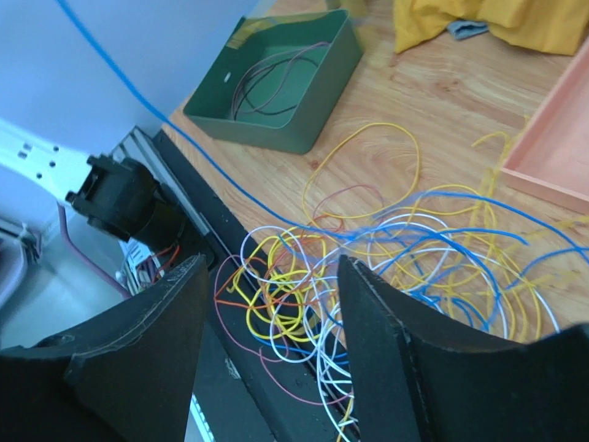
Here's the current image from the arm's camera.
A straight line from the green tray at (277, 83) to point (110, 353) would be fifty-seven centimetres long.
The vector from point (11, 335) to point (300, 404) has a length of fifty-seven centimetres.
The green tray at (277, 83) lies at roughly fifty-nine centimetres from the camera.
